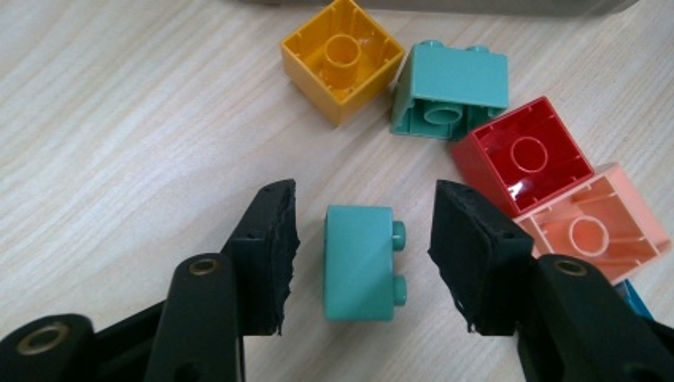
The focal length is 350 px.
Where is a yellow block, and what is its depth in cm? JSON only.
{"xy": [342, 56], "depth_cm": 12.8}
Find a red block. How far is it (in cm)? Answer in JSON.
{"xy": [525, 156], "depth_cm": 12.1}
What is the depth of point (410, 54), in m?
0.11
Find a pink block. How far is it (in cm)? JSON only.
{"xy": [592, 231], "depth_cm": 11.4}
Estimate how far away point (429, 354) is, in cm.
12.2
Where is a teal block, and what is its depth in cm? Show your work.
Pixel: (360, 263)
Opposite edges: (364, 206), (364, 320)
Apparent span = 320 - 206 = 114 px
True span ~ 3.6 cm
Depth = focal length * true span / apparent span = 350 * 3.6 / 114 = 11.1 cm
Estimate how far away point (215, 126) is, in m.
0.14
